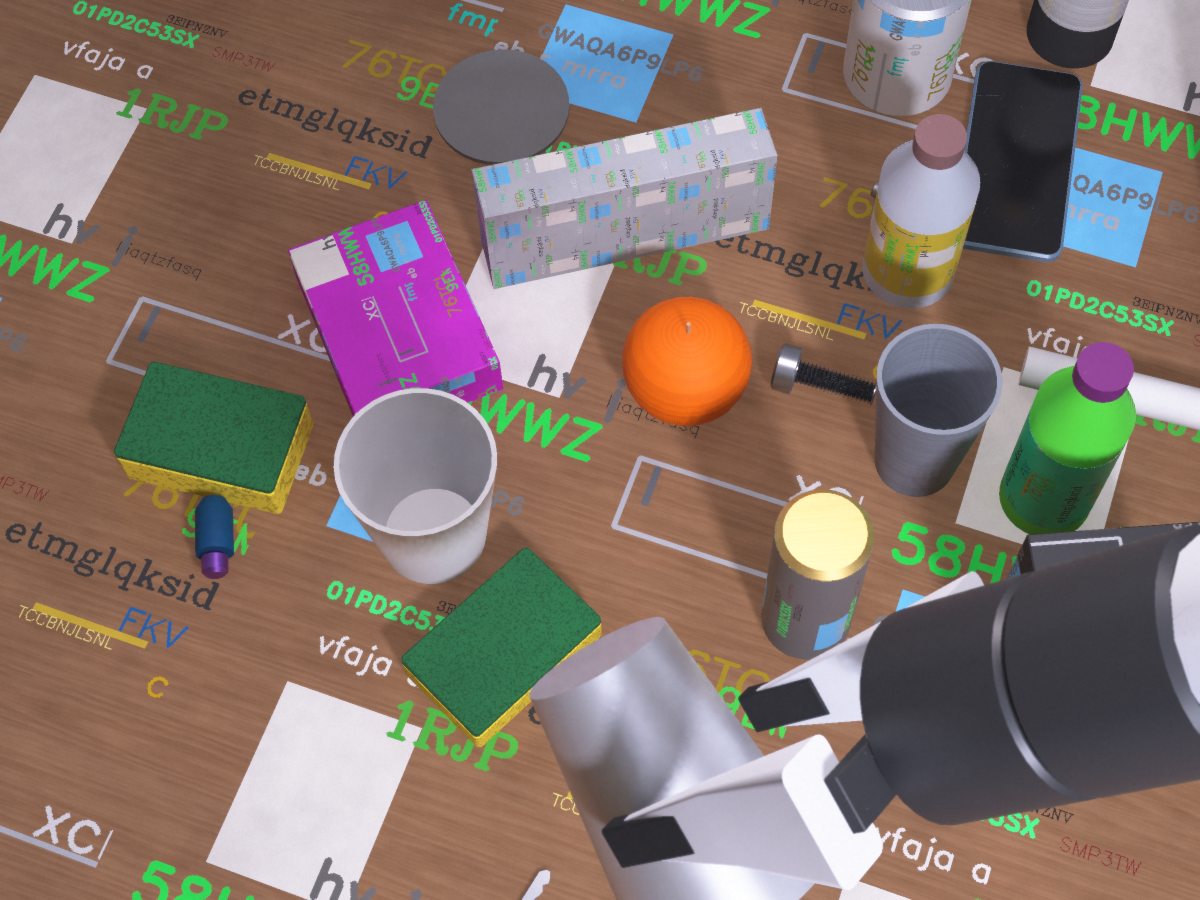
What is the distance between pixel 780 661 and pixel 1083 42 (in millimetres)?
478

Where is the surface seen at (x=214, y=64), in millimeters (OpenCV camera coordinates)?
(-266, -266, 1331)

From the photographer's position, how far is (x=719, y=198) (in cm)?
121.7

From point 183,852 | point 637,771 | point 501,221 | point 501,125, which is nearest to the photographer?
point 637,771

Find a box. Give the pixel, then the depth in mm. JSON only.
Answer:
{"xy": [625, 197], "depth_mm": 1189}

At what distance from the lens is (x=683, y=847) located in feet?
2.225

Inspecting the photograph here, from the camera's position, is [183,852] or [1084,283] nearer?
[183,852]

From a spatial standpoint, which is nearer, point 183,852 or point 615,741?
point 615,741

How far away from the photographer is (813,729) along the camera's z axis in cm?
112.0

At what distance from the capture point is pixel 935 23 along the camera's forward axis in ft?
3.970

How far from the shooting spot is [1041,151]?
1279mm

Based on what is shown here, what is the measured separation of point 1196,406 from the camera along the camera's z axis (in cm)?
117.8

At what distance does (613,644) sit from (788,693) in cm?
7.1

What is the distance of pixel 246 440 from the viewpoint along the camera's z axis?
1.165 metres

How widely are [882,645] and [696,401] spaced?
52.6 centimetres

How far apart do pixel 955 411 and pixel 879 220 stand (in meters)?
0.126

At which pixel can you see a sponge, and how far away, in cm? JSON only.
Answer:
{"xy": [214, 437], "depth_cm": 116.6}

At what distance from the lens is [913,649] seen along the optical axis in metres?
0.624

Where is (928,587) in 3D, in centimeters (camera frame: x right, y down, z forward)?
(19.7, 8.2, 115.6)
